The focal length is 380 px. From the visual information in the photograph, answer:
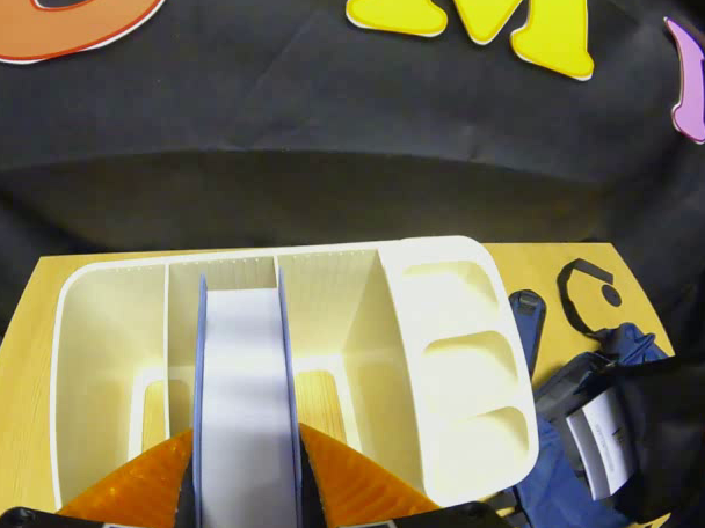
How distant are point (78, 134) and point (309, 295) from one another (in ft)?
1.06

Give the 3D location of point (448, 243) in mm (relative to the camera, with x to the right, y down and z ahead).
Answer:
(78, -19, 289)

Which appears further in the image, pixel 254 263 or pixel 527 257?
pixel 527 257

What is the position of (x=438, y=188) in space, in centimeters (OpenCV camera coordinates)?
(11.7, -11.0, 46.2)

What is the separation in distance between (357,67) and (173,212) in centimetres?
29.8

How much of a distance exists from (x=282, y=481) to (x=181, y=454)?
0.04 m

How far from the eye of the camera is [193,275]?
0.23 m

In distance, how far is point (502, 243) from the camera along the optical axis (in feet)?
1.98

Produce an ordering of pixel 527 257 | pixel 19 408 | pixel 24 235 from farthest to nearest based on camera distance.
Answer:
pixel 527 257
pixel 24 235
pixel 19 408

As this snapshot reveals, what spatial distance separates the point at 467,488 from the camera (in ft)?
0.63

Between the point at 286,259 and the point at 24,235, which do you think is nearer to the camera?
the point at 286,259

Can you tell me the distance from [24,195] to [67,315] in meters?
0.29

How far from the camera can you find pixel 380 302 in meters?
0.28

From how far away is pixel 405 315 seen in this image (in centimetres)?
25.2

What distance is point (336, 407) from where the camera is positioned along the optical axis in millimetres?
339

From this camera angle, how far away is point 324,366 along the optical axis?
36.9cm

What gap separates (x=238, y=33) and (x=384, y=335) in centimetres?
34.2

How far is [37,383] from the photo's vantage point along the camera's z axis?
0.27 meters

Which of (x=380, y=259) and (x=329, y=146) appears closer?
(x=380, y=259)

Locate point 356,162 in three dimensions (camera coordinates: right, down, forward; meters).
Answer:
(0.009, -0.131, 0.408)

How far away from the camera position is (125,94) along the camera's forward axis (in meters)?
0.29

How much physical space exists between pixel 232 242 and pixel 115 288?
26.1cm

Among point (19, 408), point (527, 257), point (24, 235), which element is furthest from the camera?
point (527, 257)
